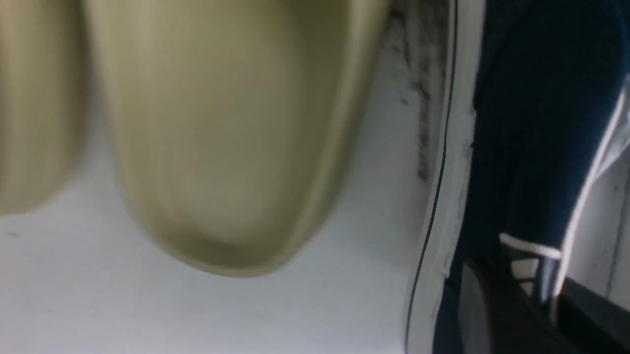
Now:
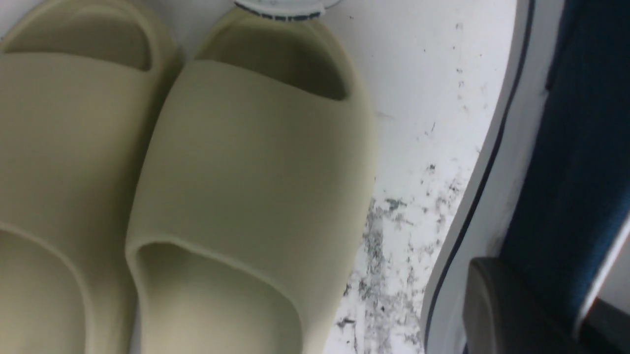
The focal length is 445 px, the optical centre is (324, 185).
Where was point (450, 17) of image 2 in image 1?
out of view
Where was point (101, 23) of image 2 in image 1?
out of view
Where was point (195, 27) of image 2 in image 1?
out of view
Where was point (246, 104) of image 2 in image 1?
out of view
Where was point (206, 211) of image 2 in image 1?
out of view
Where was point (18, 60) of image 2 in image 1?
out of view
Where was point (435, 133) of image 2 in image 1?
out of view
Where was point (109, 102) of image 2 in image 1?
out of view
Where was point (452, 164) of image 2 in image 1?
out of view
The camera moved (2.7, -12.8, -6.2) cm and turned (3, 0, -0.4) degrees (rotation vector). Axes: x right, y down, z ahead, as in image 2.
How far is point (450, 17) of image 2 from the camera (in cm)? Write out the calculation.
Match in image 1: out of view, so can't triangulate
Estimated depth: about 24.4 cm
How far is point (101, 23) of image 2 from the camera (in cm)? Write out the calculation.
Match in image 1: out of view, so can't triangulate
Estimated depth: about 24.1 cm
